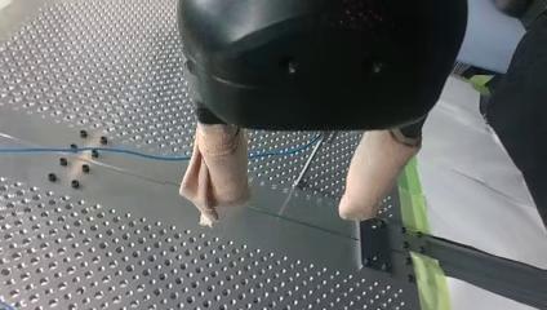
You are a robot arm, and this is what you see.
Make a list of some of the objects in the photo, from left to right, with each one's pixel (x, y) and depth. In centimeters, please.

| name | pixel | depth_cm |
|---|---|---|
| blue cable | [3, 150] | 51.2 |
| green tape | [431, 280] | 60.3 |

